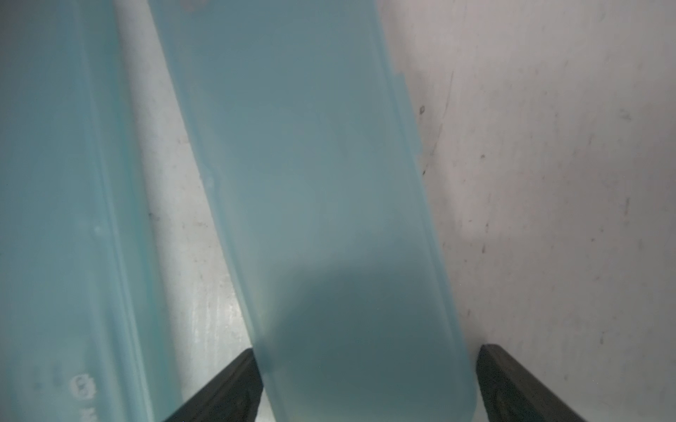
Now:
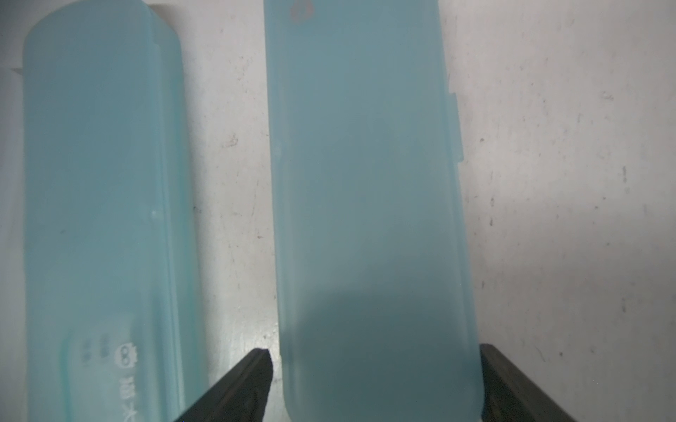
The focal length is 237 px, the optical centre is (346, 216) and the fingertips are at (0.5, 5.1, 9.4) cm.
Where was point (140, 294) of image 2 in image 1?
[90, 317]
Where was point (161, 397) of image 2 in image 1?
[127, 418]
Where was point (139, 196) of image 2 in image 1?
[80, 208]
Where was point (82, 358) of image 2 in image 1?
[32, 388]
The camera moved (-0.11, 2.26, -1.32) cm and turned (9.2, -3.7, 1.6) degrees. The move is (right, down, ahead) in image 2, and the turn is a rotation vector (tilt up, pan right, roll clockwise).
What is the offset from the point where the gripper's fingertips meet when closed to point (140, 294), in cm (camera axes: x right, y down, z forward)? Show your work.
Match in image 1: (90, 317)
Lens distortion: small
With the camera's turn undone = (90, 317) rotated by (-9.2, 3.7, -1.6) degrees = (105, 364)
Disparity in y = 364 − 294 = 70 px
Pixels from centre = 364 − 216 = 148 px
Depth = (focal length × move down − pixels from centre × move ahead) / disparity = (237 × 2.26 − 148 × (-1.32)) / 70 = (535.62 − (-195.36)) / 70 = 730.98 / 70 = 10.4 cm
Right of the camera ≈ -9.1 cm
Down from the camera ≈ 3.2 cm
From the fingertips = (right, down, depth) − fingertips = (-9.1, 3.2, 10.4) − (0.5, 5.1, 9.4) = (-9.6, -1.9, 1.0) cm
Between the fingers? no
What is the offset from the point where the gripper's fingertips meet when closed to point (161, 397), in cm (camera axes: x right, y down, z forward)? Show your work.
Match in image 1: (127, 418)
Lens distortion: small
With the camera's turn undone = (127, 418) rotated by (-9.2, 3.7, -1.6) degrees = (127, 486)
Disparity in y = 486 − 397 = 89 px
Pixels from centre = 486 − 216 = 270 px
Depth = (focal length × move down − pixels from centre × move ahead) / disparity = (237 × 2.26 − 270 × (-1.32)) / 89 = (535.62 − (-356.4)) / 89 = 892.02 / 89 = 10.0 cm
Right of the camera ≈ -7.9 cm
Down from the camera ≈ 7.2 cm
From the fingertips = (right, down, depth) − fingertips = (-7.9, 7.2, 10.0) − (0.5, 5.1, 9.4) = (-8.4, 2.1, 0.6) cm
Between the fingers? no
